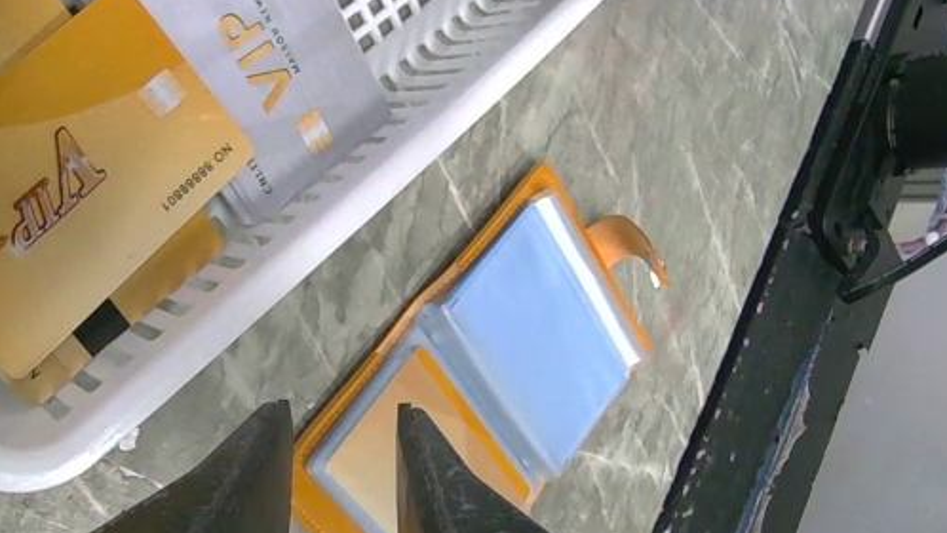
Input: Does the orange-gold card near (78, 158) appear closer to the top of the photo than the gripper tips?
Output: yes
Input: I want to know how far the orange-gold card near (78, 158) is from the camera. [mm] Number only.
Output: 197
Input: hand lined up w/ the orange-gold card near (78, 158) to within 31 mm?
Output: no
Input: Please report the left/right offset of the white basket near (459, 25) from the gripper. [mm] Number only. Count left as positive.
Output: -33
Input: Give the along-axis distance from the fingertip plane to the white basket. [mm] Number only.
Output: 181
